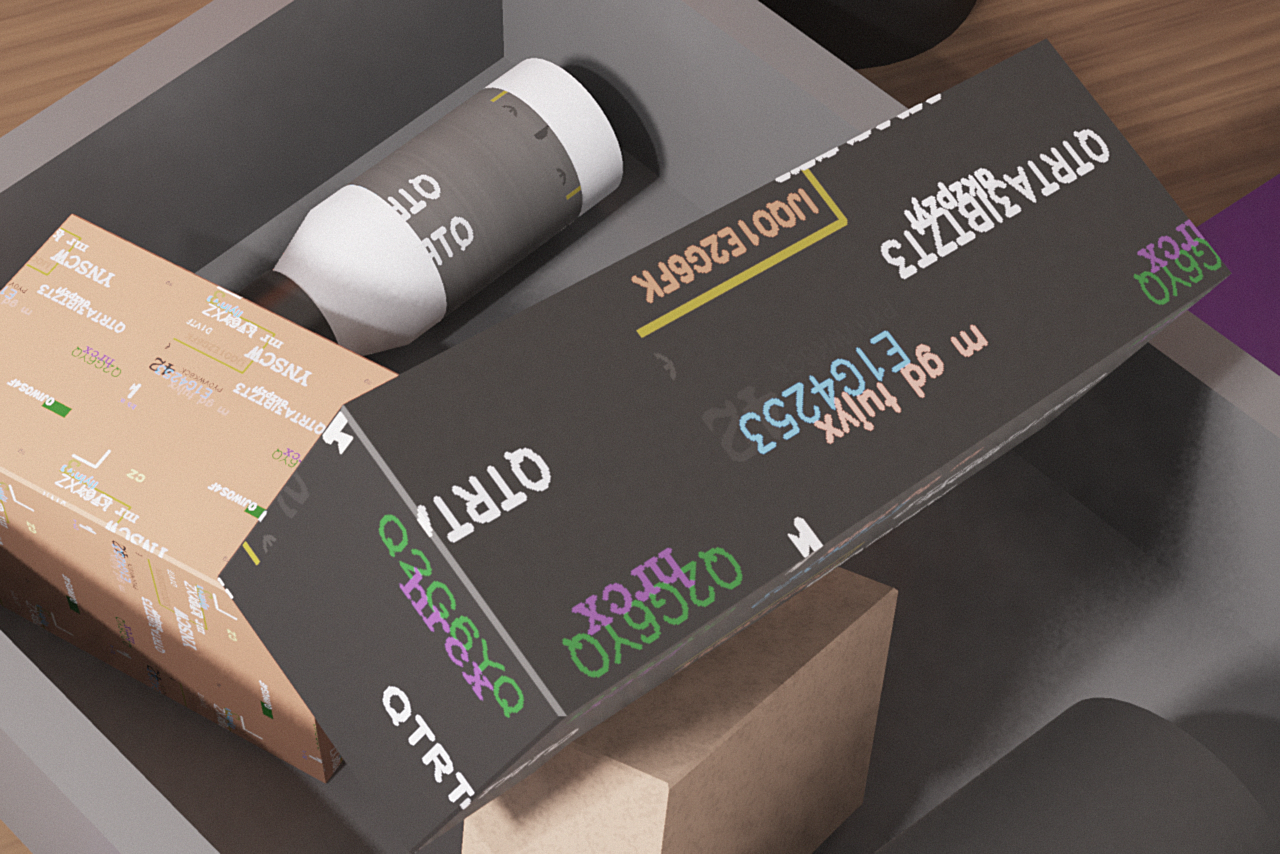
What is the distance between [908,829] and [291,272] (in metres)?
0.217

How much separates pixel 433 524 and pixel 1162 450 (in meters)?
0.235

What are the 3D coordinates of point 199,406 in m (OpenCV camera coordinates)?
(-0.098, -0.005, 0.562)

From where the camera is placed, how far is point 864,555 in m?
0.628

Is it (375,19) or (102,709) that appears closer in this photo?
(102,709)

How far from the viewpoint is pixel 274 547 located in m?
0.463

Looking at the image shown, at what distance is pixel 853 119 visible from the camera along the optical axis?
2.017 ft

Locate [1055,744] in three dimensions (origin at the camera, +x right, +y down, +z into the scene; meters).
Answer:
(0.086, 0.066, 0.524)

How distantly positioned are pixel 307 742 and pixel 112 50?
0.246m

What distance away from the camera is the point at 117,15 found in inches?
28.86

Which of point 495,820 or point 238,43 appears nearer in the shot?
point 495,820

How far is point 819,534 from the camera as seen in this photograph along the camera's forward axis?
0.461 metres

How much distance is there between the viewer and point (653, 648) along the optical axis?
434 mm

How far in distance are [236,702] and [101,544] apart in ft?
0.173

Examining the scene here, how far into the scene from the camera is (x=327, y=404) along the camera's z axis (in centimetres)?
56.3

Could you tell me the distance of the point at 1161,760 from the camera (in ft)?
1.684
